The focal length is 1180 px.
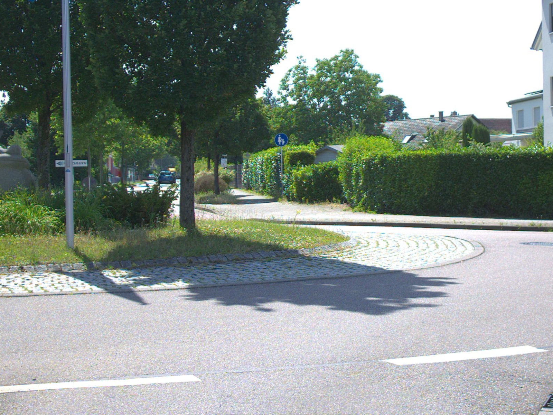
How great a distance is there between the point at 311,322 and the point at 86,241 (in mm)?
7362

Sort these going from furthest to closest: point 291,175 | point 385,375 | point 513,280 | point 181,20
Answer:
point 291,175
point 181,20
point 513,280
point 385,375

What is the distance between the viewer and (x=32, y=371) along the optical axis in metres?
9.06

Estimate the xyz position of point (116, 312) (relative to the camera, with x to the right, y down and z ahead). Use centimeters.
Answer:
(-165, 107, 1220)

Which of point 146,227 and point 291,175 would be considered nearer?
point 146,227

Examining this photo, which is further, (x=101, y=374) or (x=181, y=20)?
(x=181, y=20)

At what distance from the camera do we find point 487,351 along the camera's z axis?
10066mm

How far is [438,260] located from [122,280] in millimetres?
5413

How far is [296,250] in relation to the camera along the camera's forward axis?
18216 mm

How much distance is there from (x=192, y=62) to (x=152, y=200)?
3.44 m

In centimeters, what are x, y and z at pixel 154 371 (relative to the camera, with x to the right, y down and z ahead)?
(-93, 124, 905)

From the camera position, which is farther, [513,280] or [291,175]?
[291,175]

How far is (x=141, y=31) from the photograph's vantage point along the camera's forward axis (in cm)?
1807

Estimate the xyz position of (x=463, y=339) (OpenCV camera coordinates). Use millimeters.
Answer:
(1662, 1165, 10534)

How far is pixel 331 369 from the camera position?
9.21m

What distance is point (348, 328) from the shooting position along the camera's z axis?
1116cm

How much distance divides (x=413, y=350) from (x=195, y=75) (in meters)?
9.01

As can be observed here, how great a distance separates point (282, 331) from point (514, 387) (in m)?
2.84

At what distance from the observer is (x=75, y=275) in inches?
602

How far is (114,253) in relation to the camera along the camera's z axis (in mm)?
16715

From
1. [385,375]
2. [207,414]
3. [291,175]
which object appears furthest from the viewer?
[291,175]

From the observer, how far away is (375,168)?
40358mm

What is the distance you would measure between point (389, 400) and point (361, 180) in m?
36.2
